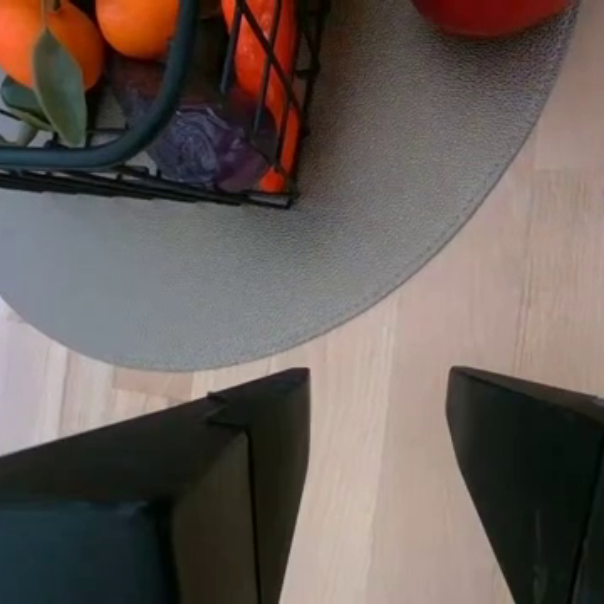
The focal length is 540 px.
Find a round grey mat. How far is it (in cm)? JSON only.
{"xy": [292, 252], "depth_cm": 24.6}
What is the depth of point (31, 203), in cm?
30.8
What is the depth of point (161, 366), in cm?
25.8
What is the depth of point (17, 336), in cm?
29.3
